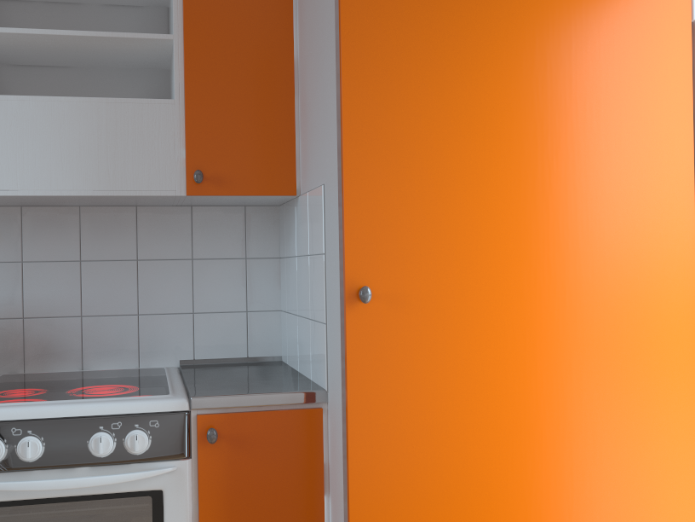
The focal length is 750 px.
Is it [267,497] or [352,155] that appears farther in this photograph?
[267,497]

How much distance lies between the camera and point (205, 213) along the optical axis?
2597 mm

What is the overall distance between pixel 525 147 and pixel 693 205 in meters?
0.45

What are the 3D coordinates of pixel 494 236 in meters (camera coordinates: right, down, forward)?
(0.35, -0.06, 1.83)

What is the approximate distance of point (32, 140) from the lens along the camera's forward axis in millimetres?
2128

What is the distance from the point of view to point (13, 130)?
83.2 inches

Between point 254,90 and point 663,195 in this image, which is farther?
point 254,90

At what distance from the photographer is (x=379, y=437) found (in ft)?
5.84

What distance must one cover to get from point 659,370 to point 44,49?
6.46 feet

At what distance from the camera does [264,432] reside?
77.5 inches

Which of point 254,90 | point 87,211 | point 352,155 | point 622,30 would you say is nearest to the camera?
point 352,155

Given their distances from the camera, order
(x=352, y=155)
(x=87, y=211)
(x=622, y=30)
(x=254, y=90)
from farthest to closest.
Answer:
(x=87, y=211) > (x=254, y=90) > (x=622, y=30) > (x=352, y=155)

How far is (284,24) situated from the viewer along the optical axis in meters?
2.31

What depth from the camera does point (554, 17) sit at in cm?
187

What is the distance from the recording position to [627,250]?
1.89 m

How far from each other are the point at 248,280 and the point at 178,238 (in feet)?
0.93

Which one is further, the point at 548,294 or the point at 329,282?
the point at 329,282

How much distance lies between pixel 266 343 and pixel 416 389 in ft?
3.16

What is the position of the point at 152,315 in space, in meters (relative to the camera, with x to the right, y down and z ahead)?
(-0.67, 0.19, 2.55)

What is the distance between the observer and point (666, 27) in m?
1.92

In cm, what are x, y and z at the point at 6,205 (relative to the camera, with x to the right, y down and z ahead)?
(-113, -18, 243)

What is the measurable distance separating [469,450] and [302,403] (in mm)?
452

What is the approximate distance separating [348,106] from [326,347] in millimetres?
641
